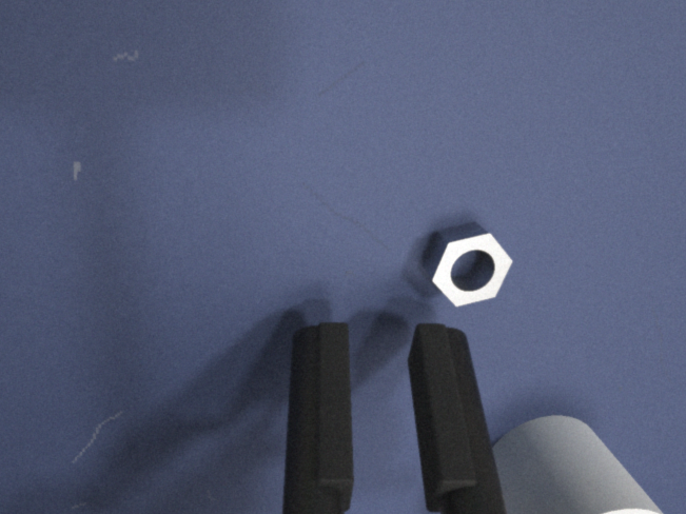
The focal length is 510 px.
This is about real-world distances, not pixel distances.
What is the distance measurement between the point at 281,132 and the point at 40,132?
0.06m

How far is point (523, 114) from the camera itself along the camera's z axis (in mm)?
134

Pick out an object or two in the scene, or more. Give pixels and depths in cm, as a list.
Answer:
- nut (475,278): 14.6 cm
- cylinder (572,488): 15.2 cm

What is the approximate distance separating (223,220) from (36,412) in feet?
0.27

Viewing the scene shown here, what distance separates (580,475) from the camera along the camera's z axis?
0.507 ft

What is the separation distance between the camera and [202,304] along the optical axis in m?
0.14

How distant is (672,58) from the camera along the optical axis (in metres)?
0.14

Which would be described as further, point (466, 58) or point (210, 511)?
point (210, 511)

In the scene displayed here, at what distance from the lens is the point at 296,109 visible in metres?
0.12

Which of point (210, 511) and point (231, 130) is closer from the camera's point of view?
point (231, 130)

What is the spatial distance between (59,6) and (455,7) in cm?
8.9

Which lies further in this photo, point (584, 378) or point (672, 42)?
point (584, 378)

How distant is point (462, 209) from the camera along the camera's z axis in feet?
0.47

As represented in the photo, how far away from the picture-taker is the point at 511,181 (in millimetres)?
141

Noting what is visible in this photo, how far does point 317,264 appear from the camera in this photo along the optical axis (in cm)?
14.2

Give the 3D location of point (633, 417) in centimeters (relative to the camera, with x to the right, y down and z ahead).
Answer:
(10.3, 5.7, 18.4)

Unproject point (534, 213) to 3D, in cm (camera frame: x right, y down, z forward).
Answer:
(5.4, -1.2, 14.6)

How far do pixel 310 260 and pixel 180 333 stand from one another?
43 mm
